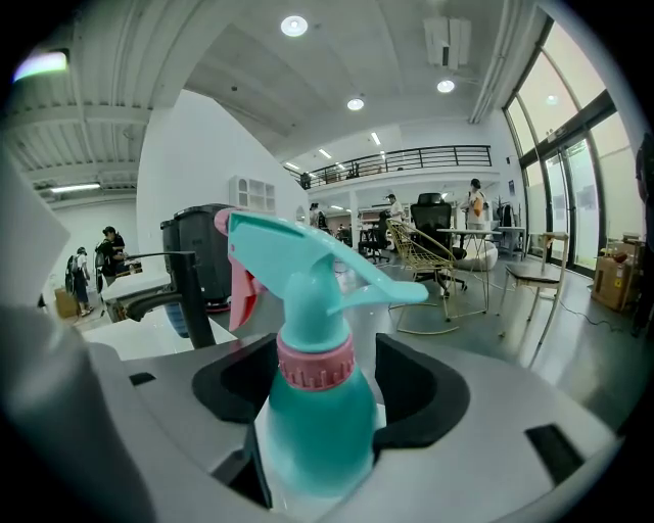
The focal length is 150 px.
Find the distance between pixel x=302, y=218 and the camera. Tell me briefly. Relative to the camera, pixel x=302, y=218 sits at a depth of 4.35m.
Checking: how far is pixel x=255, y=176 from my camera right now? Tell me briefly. The distance from the camera to pixel x=255, y=176 is 2.84m.
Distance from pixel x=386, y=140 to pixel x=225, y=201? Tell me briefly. The direct distance between pixel x=225, y=201 and pixel x=386, y=140 works out to 5.54m.
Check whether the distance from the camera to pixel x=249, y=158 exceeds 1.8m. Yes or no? Yes
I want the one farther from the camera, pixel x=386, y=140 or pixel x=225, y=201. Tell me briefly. Between pixel x=225, y=201 and pixel x=386, y=140, the one that lies farther from the camera is pixel x=386, y=140.
